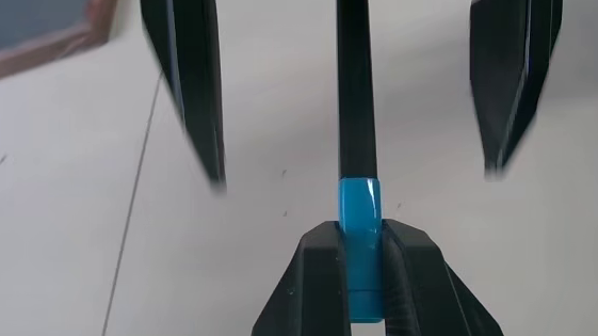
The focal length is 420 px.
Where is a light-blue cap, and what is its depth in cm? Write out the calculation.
Location: (360, 265)
Edge pixels: (359, 178), (361, 322)
Apparent size = sqrt((361 - 359)**2 + (322 - 178)**2) = 144 px
Physical size ~ 3.4 cm
Depth = focal length * physical size / apparent size = 420 * 3.4 / 144 = 9.9 cm
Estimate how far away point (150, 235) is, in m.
0.242
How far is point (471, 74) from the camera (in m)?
0.118
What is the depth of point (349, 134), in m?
0.107
